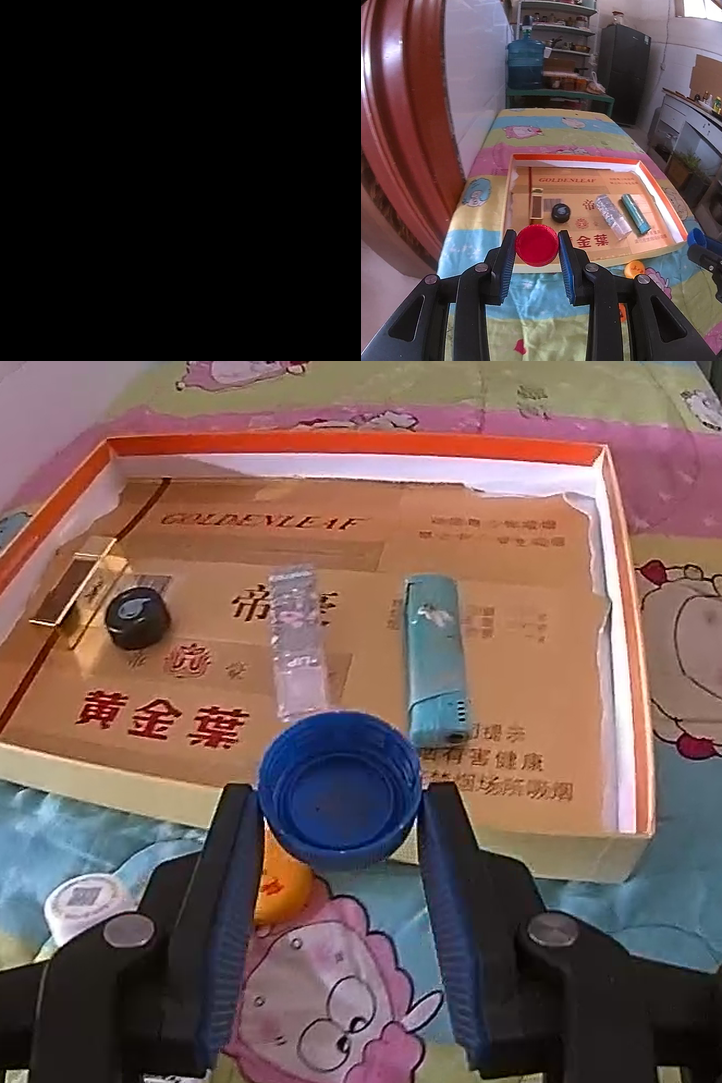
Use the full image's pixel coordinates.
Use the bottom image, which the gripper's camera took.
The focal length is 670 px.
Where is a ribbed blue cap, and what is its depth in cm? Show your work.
Position in the image: (341, 796)
Edges: (329, 711), (351, 869)
Apparent size = √((351 − 329)² + (869 − 711)²) = 160 px
Actual size ≈ 3.1 cm
Distance from the camera = focal length × actual size ÷ apparent size = 670 × 3.1 ÷ 160 = 13.0 cm
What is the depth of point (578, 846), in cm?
18.0
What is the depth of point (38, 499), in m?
0.42
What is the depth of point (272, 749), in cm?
12.6
